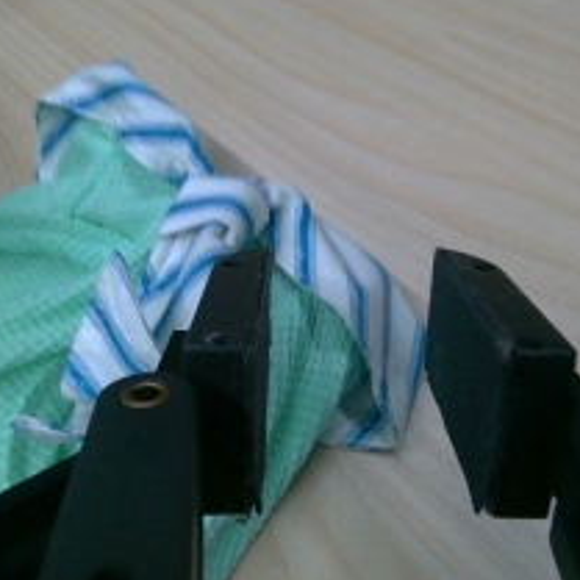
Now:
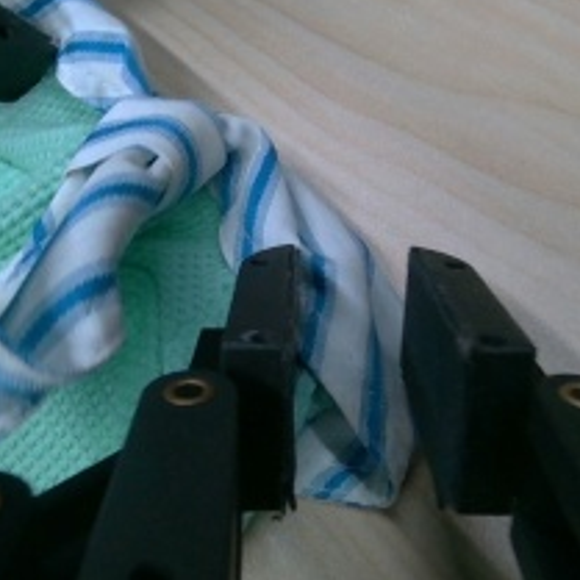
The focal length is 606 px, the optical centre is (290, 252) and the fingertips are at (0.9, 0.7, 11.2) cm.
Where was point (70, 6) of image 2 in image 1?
[136, 99]
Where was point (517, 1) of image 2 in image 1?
[473, 112]
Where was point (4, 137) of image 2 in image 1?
[95, 205]
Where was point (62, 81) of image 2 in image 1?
[140, 159]
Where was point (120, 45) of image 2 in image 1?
[185, 133]
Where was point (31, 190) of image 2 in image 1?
[128, 246]
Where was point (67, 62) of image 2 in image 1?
[144, 145]
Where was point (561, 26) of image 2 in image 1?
[504, 130]
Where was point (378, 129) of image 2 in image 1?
[380, 199]
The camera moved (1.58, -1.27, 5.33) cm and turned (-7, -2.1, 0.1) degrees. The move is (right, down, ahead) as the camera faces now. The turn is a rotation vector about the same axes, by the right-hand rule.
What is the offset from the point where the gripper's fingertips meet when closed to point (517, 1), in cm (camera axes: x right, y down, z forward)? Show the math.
Match in image 1: (473, 112)
Lens distortion: small
Without the rotation = (473, 112) rotated by (7, 2.1, -0.1) degrees = (505, 29)
Parallax in y = 29 - 1 = 28 px
Pixels from centre = 29 - 252 = -223 px
Depth = (focal length · move down - pixels from centre · move ahead) / parallax = (606 · (-1.27) - (-223) · 5.33) / 28 = (-769.62 - (-1188.59)) / 28 = 418.97 / 28 = 15.0 cm
Right of the camera = (x - centre x) · depth / focal length = (517 - 290) · 15.0 / 606 = 5.6 cm
Down from the camera = (y - centre y) · depth / focal length = (1 - 252) · 15.0 / 606 = -6.2 cm
Offset = (right, down, depth) - fingertips = (5.6, -6.2, 15.0) - (0.9, 0.7, 11.2) = (4.7, -6.9, 3.8) cm
Is that point where the fingertips would close? no
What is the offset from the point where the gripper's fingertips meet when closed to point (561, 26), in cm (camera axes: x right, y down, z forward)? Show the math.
Match in image 1: (504, 130)
Lens distortion: small
Without the rotation = (504, 130) rotated by (7, 2.1, -0.1) degrees = (537, 48)
Parallax in x = 537 - 561 = -24 px
Pixels from centre = 537 - 290 = 247 px
Depth = (focal length · move right - pixels from centre · move ahead) / parallax = (606 · 1.58 - 247 · 5.33) / (-24) = (957.48 - 1316.51) / (-24) = -359.03 / (-24) = 15.0 cm
Right of the camera = (x - centre x) · depth / focal length = (561 - 290) · 15.0 / 606 = 6.7 cm
Down from the camera = (y - centre y) · depth / focal length = (26 - 252) · 15.0 / 606 = -5.6 cm
Offset = (right, down, depth) - fingertips = (6.7, -5.6, 15.0) - (0.9, 0.7, 11.2) = (5.8, -6.3, 3.8) cm
Is that point where the fingertips would close? no
